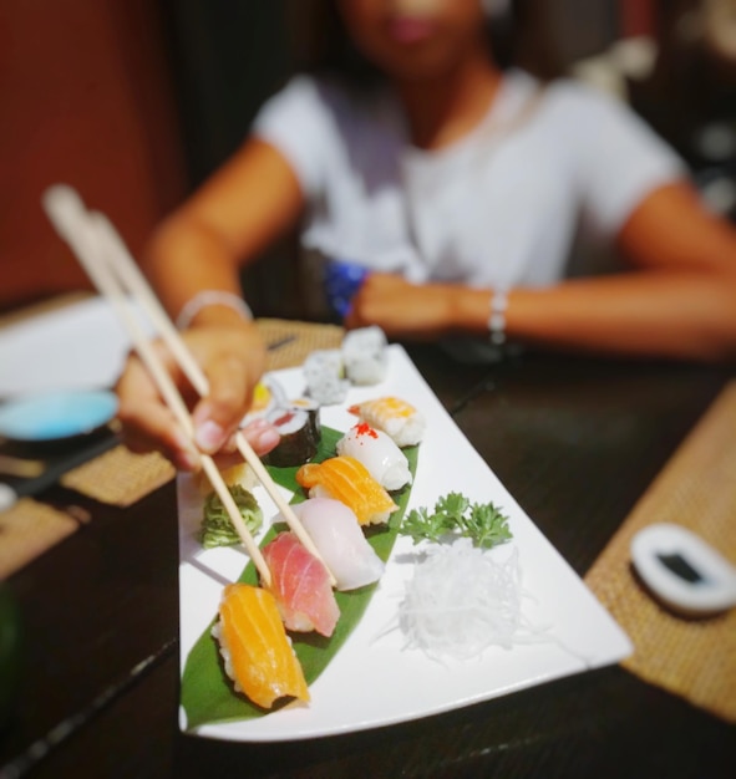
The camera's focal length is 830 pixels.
<question>What's the as-the-crow-flies distance from the shredded daikon radish at pixel [462, 601] to the sushi piece at pixel [258, 647]? Use mm.</question>
<answer>Estimated: 102 millimeters.</answer>
<question>What's the as-the-crow-flies distance from the white plate at pixel [376, 652] to the t-shirt sleeve at pixel [615, 158]? Use mm.</question>
<answer>Estimated: 607 millimeters.</answer>
<question>Any idea how wide the t-shirt sleeve at pixel [615, 158] is? Use mm.</question>
<answer>Approximately 130 millimeters.</answer>
<question>farther from camera: the t-shirt sleeve at pixel [615, 158] or the shredded daikon radish?</question>
<answer>It would be the t-shirt sleeve.</answer>
<question>How wide is the sushi piece at pixel [258, 647], so I know how far to open the claw? Use mm.</question>
<answer>Close to 32 millimeters.</answer>
<question>Am I right that the shredded daikon radish is wider than 40 millimeters?</question>
<answer>Yes.</answer>
<question>Width of the white plate at pixel [376, 652] please. Use mm.</question>
<answer>Roughly 191 millimeters.</answer>
